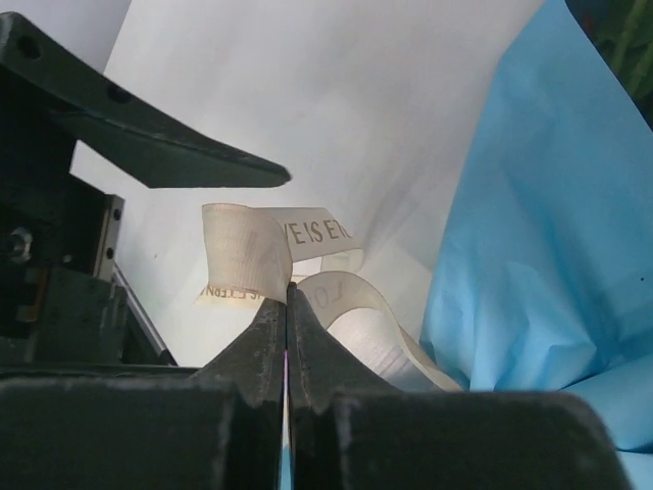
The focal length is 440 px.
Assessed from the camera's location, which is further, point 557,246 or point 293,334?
point 557,246

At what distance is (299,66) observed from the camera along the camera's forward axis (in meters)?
0.318

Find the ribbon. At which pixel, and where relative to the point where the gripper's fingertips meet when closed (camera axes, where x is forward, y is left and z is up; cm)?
(248,260), offset (-1.8, 1.0, 1.2)

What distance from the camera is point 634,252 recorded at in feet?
0.521

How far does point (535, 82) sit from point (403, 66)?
10.9 cm

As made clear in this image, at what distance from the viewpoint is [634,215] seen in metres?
0.156

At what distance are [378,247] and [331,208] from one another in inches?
1.73

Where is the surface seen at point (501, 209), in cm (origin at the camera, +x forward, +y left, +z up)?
(17.6, -6.7, 1.4)

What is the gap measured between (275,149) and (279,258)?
201 mm

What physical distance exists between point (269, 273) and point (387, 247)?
144 mm

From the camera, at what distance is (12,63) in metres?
0.132

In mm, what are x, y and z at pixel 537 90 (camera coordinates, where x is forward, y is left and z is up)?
(176, -81, 60)

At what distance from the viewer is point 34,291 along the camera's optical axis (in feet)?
0.524

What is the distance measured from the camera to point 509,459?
30 millimetres

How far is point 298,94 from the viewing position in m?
0.317

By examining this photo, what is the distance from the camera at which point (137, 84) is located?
17.62 inches

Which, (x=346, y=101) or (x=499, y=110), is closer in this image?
(x=499, y=110)

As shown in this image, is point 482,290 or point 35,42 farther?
point 482,290
